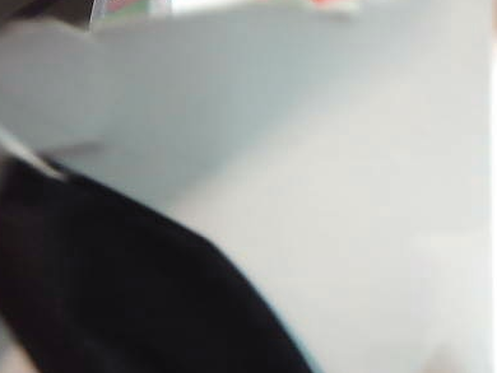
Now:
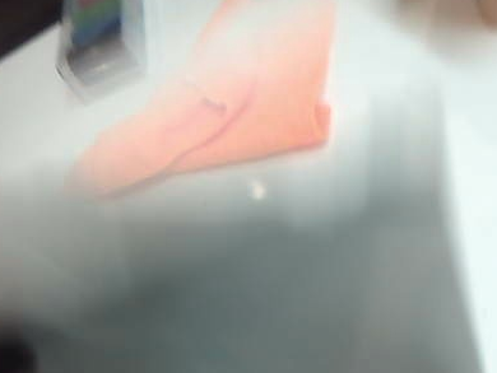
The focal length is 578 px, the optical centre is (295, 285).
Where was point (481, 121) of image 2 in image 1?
out of view
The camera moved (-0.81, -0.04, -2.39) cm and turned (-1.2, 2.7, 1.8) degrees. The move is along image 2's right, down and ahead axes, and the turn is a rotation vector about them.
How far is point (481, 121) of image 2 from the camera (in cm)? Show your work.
Same point in image 1: out of view, so can't triangulate
Estimated depth ≈ 41.3 cm
